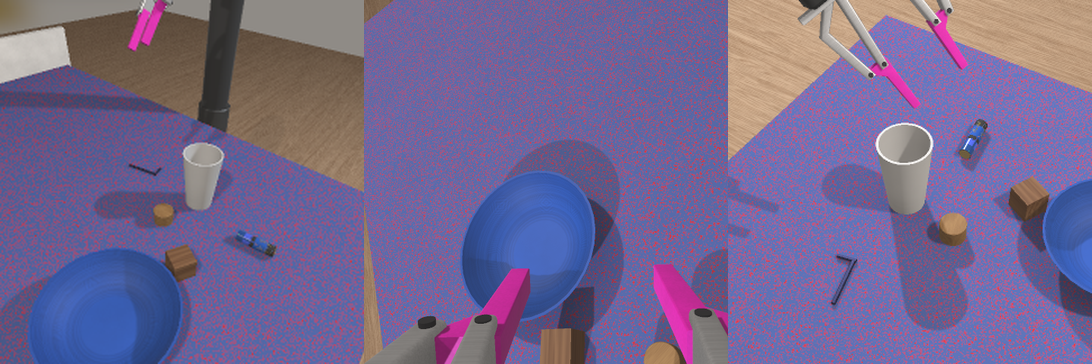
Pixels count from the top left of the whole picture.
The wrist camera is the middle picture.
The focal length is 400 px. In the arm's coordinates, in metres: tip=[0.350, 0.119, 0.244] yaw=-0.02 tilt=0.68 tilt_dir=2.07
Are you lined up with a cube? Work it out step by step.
Cube: pixel (562, 346)
Spot straight below the gripper: (703, 338)
Offset right in the picture ≈ -0.137 m
Offset up in the picture ≈ -0.003 m
Picture right, in the arm's axes = (cos(yaw), sin(yaw)) = (cos(-0.02), sin(-0.02)) = (1.000, -0.020)
Picture up, in the arm's axes = (-sin(yaw), cos(yaw)) = (0.020, 1.000)
Move = offset right · picture right + offset up · picture up = -0.137 · (1.000, -0.020) + (-0.003) · (0.020, 1.000) = (-0.137, 0.000) m
Target = tip + move = (0.350, 0.119) + (-0.137, 0.000) = (0.213, 0.119) m
Length of the move = √((-0.137)² + 0.000²) = 0.137 m
Lined up (within 0.02 m)? 0.137 ≥ 0.02, so no
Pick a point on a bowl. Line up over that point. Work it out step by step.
Bowl: pixel (530, 237)
Spot straight below the gripper: (703, 338)
Offset right in the picture ≈ -0.199 m
Offset up in the picture ≈ 0.133 m
Picture right, in the arm's axes = (cos(yaw), sin(yaw)) = (cos(-0.02), sin(-0.02)) = (1.000, -0.020)
Picture up, in the arm's axes = (-sin(yaw), cos(yaw)) = (0.020, 1.000)
Move = offset right · picture right + offset up · picture up = -0.199 · (1.000, -0.020) + 0.133 · (0.020, 1.000) = (-0.196, 0.137) m
Target = tip + move = (0.350, 0.119) + (-0.196, 0.137) = (0.154, 0.256) m
Length of the move = √((-0.196)² + 0.137²) = 0.239 m
Lined up before moving (within 0.02 m)? 0.239 ≥ 0.02, so no
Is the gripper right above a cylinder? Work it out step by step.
Cylinder: pixel (664, 354)
Spot straight below the gripper: (703, 338)
Offset right in the picture ≈ -0.036 m
Offset up in the picture ≈ -0.015 m
Picture right, in the arm's axes = (cos(yaw), sin(yaw)) = (cos(-0.02), sin(-0.02)) = (1.000, -0.020)
Picture up, in the arm's axes = (-sin(yaw), cos(yaw)) = (0.020, 1.000)
Move = offset right · picture right + offset up · picture up = -0.036 · (1.000, -0.020) + (-0.015) · (0.020, 1.000) = (-0.036, -0.014) m
Target = tip + move = (0.350, 0.119) + (-0.036, -0.014) = (0.314, 0.105) m
Length of the move = √((-0.036)² + (-0.014)²) = 0.039 m
Lined up (within 0.02 m)? 0.039 ≥ 0.02, so no
